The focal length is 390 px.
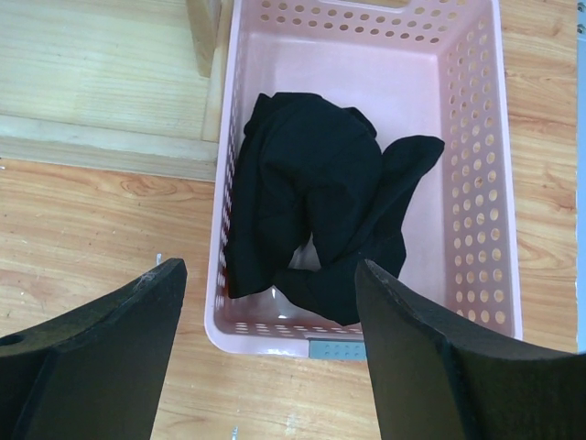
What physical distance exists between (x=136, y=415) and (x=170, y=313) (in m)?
0.035

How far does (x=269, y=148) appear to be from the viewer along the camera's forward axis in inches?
10.76

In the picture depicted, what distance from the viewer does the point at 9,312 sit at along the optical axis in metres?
0.295

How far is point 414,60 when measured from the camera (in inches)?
15.35

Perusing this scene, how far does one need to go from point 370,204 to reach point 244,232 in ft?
0.290

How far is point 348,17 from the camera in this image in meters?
0.350

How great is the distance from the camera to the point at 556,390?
4.4 centimetres

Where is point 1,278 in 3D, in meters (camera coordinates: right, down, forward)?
(-0.227, 0.045, 0.299)

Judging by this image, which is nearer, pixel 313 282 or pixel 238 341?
pixel 238 341

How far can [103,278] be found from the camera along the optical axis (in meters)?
0.310

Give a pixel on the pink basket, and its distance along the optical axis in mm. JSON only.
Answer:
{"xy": [478, 165], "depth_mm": 319}

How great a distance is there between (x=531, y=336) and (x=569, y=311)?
0.048 meters

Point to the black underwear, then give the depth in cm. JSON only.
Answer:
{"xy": [318, 202], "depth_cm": 27.2}

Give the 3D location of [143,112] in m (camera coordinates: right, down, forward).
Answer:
(-0.130, -0.093, 0.337)

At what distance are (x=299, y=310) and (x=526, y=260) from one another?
0.716ft

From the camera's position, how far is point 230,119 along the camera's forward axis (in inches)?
10.47

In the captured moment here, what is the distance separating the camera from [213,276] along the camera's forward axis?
0.789 ft

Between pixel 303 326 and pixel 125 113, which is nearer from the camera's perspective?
pixel 303 326

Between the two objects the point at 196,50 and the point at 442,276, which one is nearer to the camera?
the point at 196,50
